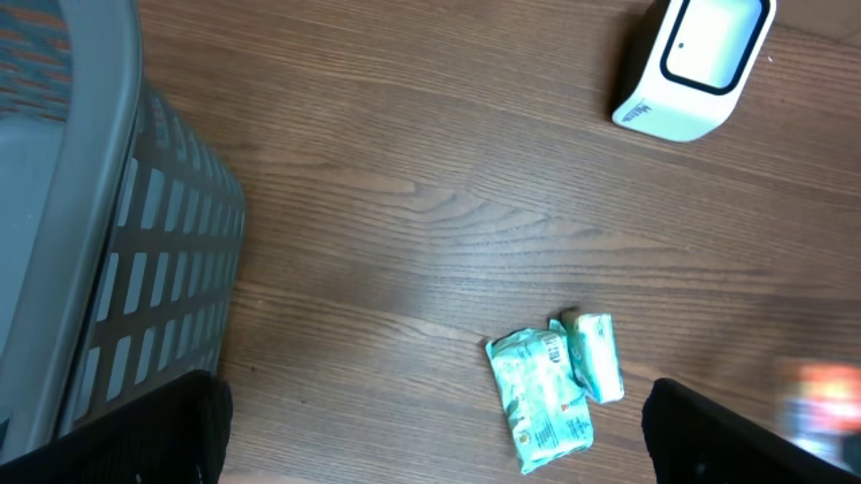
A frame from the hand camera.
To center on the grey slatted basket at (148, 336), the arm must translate left.
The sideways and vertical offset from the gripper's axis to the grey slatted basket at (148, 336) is 13.4 cm to the left and 5.7 cm down.
